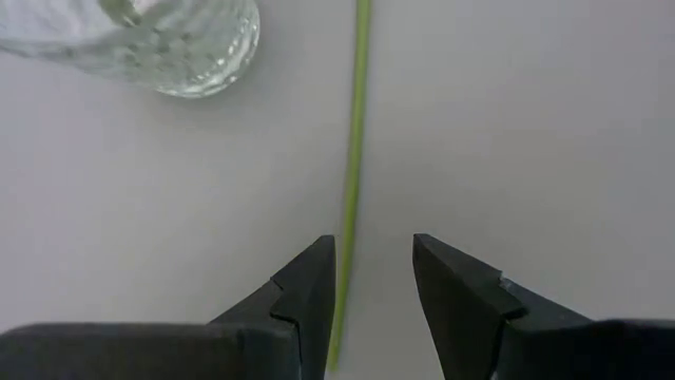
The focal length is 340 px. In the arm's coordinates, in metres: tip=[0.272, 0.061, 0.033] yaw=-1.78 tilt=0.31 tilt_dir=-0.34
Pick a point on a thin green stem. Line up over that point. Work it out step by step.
Thin green stem: at (358, 138)
Where the gripper would land: (360, 234)
Error right in the image ~ -0.001 m
Error up in the image ~ 0.041 m
Image right, in the arm's axes = (cos(yaw), sin(yaw)) = (cos(-1.78), sin(-1.78)) = (-0.208, -0.978)
Image up, in the arm's axes = (-sin(yaw), cos(yaw)) = (0.978, -0.208)
Move = error right * image right + error up * image up = -0.001 * (-0.208, -0.978) + 0.041 * (0.978, -0.208) = (0.040, -0.008) m
Goal = tip + move = (0.272, 0.061) + (0.040, -0.008) = (0.312, 0.053) m
Length of the move = sqrt(0.040**2 + (-0.008)**2) = 0.041 m
Lined up before moving (within 0.02 m)? 0.041 >= 0.02, so no
